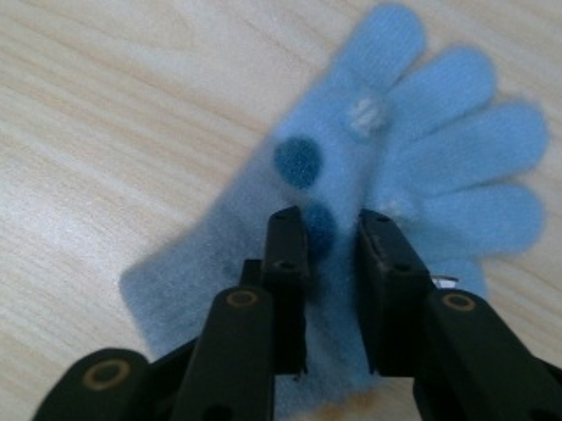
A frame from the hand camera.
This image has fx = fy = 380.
closer to camera (pixel x=257, y=195 vs pixel x=34, y=79) ... pixel x=257, y=195
pixel x=378, y=356 distance from lens (centimetres) ... 7
measured distance pixel x=378, y=356 to pixel x=174, y=244 (centimetres) ... 7
lens-to-pixel x=32, y=132 distance (centimetres) ... 12
true distance pixel x=181, y=134 to pixel x=273, y=25 (centimetres) ... 4
camera depth of pixel x=174, y=244 (centimetres) ... 11
depth at pixel x=181, y=134 (centimetres) ... 11
pixel x=273, y=25 distance from lens (centimetres) ... 11
